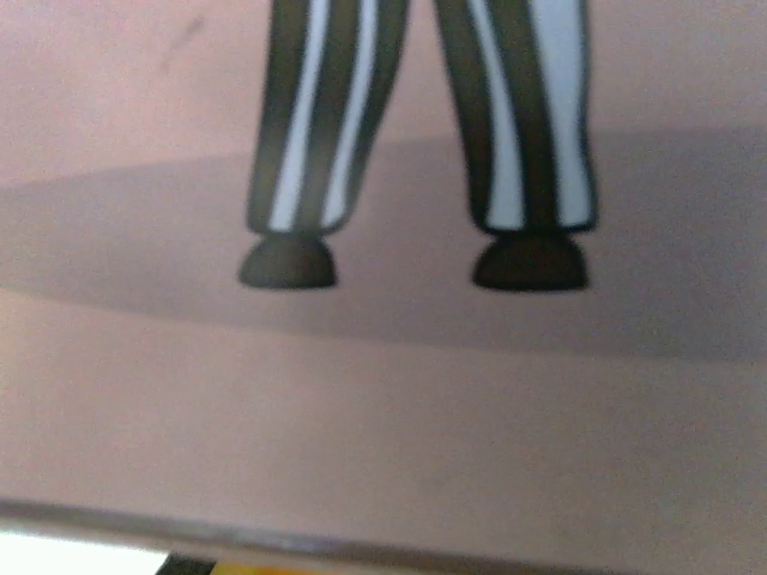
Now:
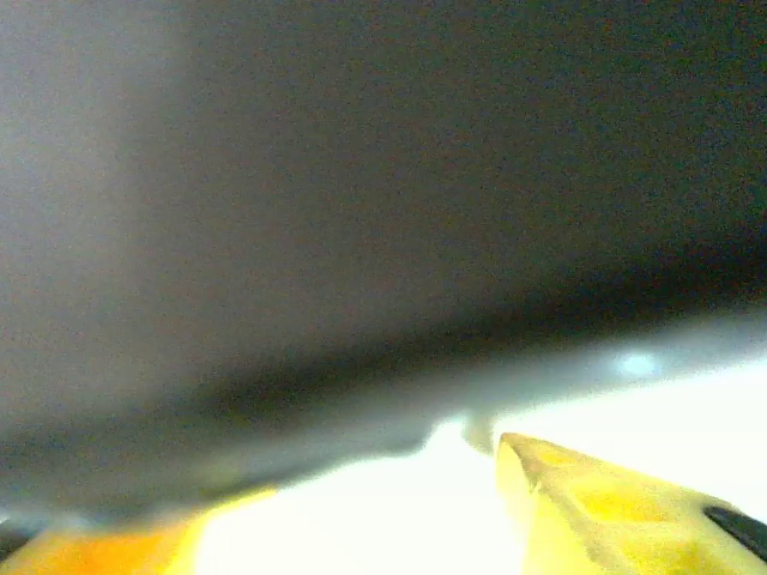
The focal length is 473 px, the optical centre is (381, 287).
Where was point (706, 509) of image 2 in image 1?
out of view
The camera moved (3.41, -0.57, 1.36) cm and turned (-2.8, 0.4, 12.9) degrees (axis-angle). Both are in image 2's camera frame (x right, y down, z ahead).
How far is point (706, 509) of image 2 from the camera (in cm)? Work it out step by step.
In image 1: out of view, so can't triangulate
Depth ≈ 6.1 cm
